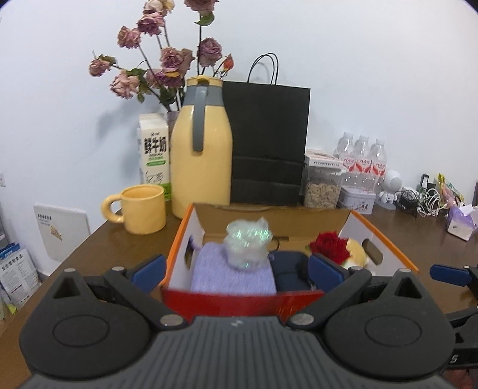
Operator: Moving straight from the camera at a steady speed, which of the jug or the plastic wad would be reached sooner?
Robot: the plastic wad
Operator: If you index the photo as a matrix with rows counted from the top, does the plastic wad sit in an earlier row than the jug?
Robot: no
